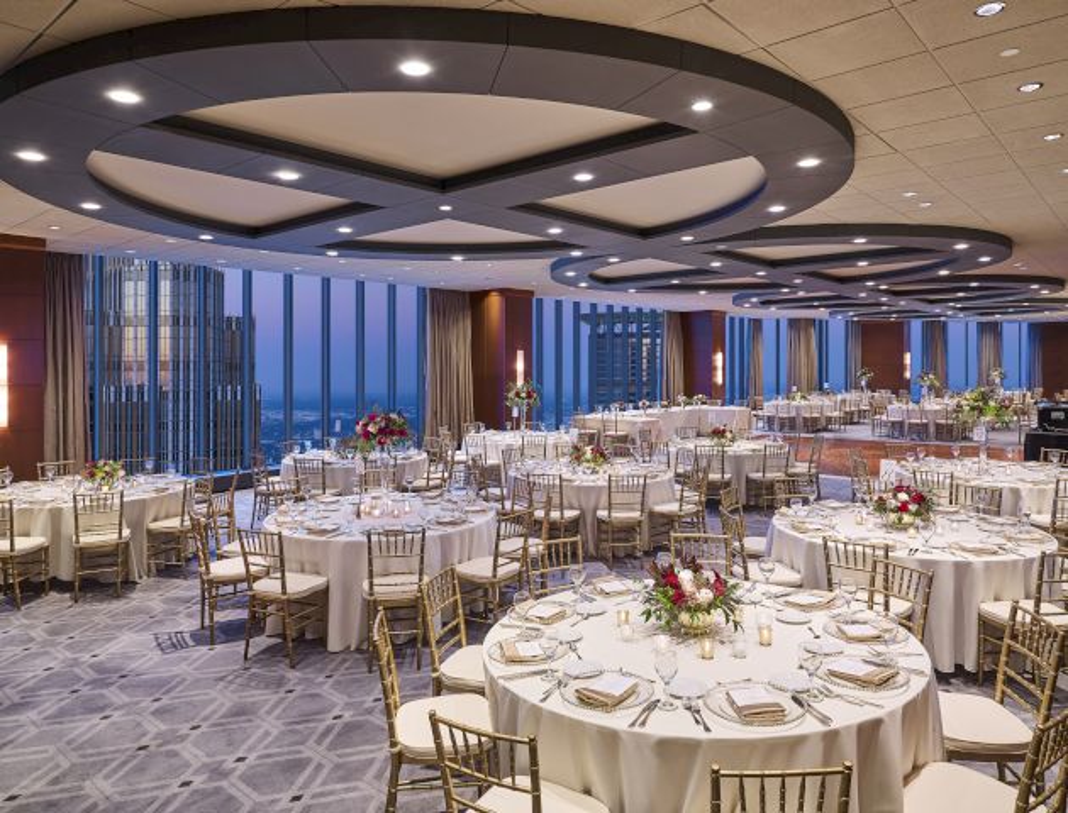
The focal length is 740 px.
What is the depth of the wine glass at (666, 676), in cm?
281.2
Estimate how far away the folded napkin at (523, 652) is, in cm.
313.3
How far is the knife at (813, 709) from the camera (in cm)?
260.8
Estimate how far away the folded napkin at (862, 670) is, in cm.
285.2
